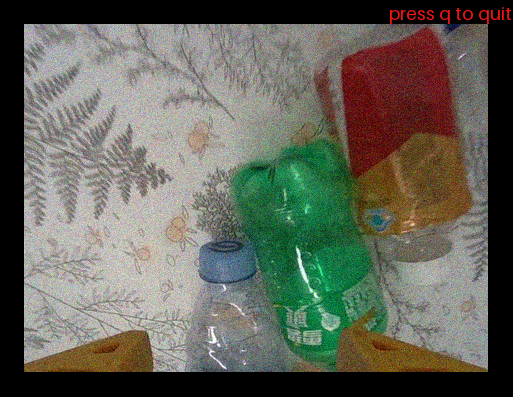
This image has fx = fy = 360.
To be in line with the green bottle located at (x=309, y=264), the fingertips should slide 32 mm to the right.
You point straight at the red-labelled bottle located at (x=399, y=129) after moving 69 mm to the right and 38 mm up.
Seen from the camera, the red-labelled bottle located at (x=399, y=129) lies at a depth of 157 mm.
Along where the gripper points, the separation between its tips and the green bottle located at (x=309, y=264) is 75 mm.
